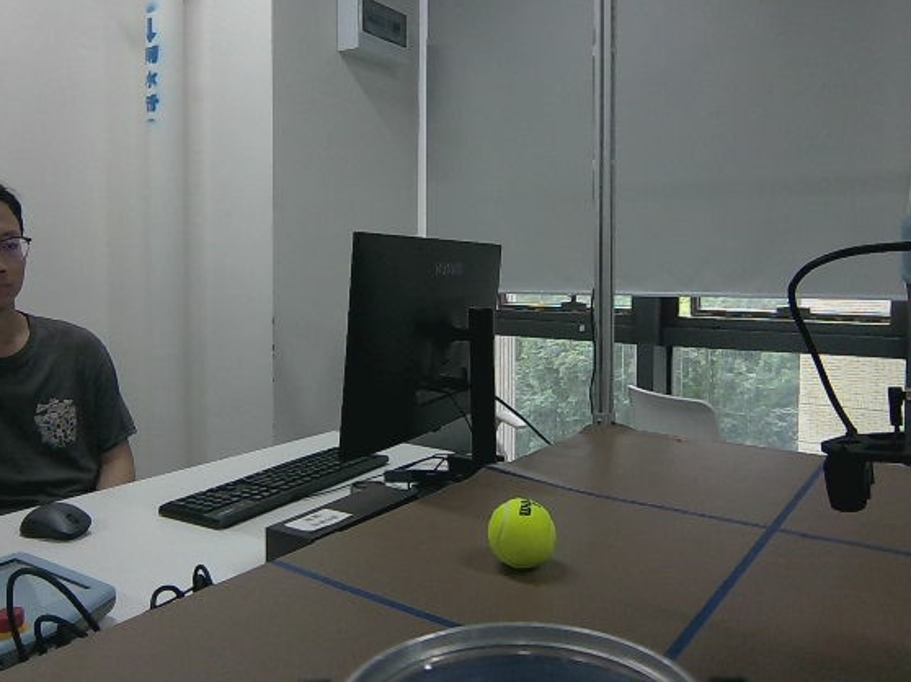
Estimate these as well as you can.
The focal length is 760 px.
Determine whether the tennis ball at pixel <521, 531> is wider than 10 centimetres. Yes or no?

no

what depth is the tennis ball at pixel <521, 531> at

about 74.0 centimetres

